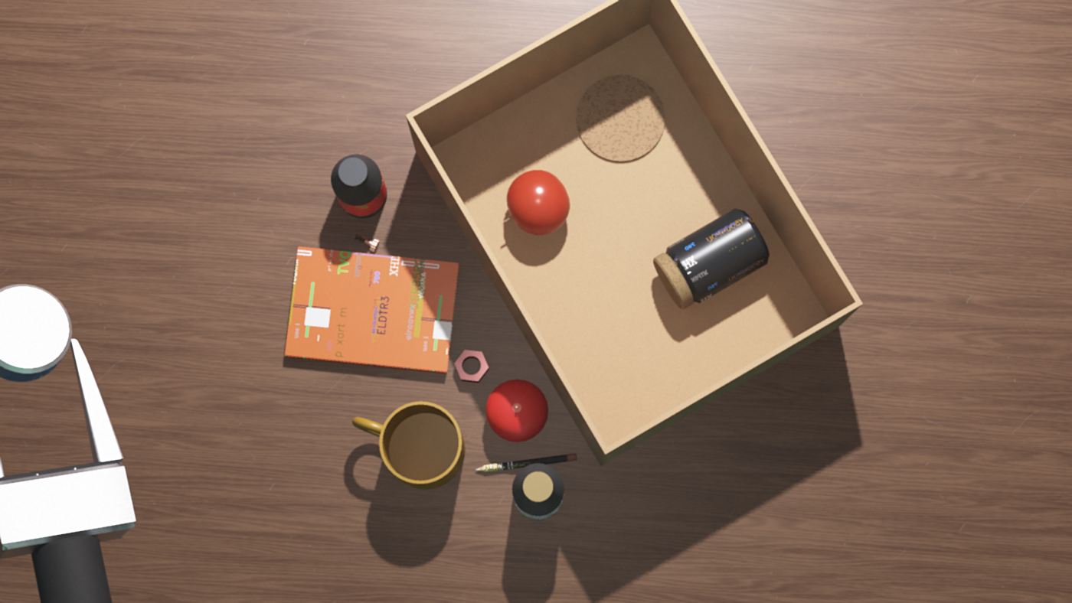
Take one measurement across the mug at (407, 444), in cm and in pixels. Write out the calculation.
Actual span ≈ 8.7 cm
Opposite edges: (384, 463), (447, 412)
Span in pixels = √((447 - 384)² + (463 - 412)²) = 81 px
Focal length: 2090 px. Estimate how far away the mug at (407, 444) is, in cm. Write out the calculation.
Depth = focal length · actual span / span in pixels = 2090 · 8.7 / 81 = 224.5 cm
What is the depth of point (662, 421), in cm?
208.5
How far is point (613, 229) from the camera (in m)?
2.28
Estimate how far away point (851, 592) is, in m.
2.22
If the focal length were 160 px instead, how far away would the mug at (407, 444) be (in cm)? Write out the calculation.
Depth = focal length · actual span / span in pixels = 160 · 8.7 / 81 = 17.2 cm
